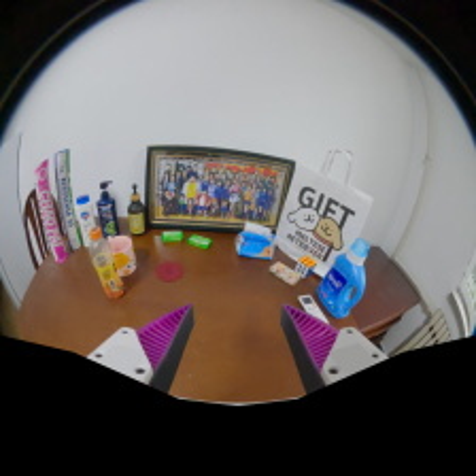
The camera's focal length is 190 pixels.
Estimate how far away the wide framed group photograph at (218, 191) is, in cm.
80.1
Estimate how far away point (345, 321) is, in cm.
47.3
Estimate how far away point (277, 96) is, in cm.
61.4
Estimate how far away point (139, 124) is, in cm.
58.4
